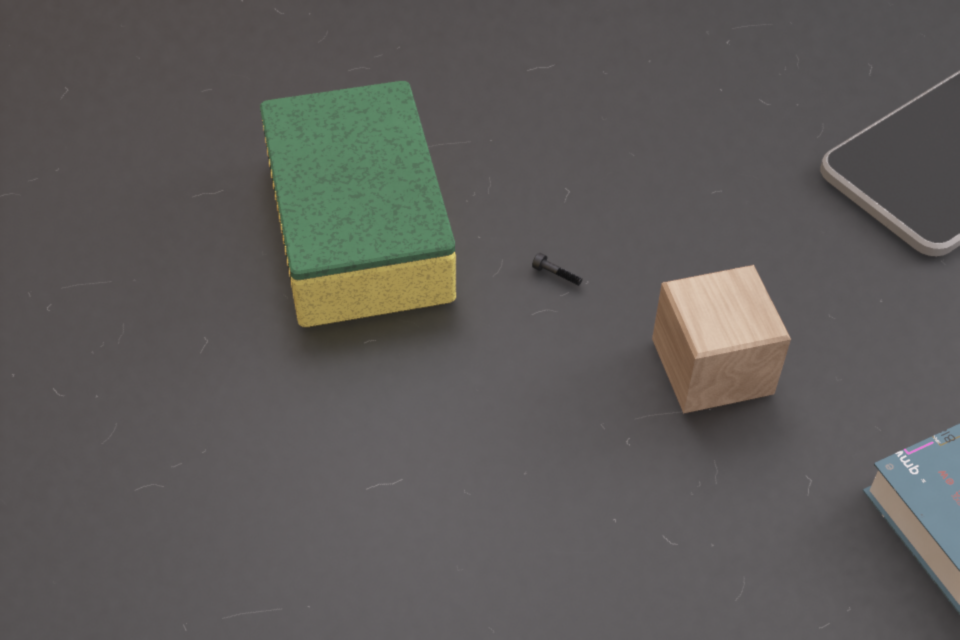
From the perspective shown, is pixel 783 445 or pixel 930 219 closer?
pixel 783 445

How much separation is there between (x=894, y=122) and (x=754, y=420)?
0.189 metres

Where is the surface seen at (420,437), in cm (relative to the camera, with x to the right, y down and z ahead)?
(-2.4, 4.7, 54.9)

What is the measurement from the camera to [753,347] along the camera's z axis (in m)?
0.531

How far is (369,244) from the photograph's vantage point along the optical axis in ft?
1.850

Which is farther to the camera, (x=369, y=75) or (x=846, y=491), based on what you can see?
(x=369, y=75)

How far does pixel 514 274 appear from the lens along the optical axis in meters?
0.604

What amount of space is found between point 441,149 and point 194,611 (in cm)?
25.7

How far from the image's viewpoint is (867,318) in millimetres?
589

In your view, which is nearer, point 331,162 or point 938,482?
point 938,482

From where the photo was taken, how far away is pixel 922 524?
0.503 meters

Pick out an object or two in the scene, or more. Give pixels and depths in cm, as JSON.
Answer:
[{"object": "bolt", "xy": [554, 269], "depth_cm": 59.9}, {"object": "cube", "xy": [719, 338], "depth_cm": 53.2}]

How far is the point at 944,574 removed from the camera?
1.659 ft

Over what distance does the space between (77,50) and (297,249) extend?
216 mm

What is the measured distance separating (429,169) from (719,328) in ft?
0.479

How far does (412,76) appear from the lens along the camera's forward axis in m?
0.685

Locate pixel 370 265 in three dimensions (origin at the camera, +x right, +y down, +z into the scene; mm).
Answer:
(-45, -22, 561)

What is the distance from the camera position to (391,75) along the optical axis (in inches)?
26.99
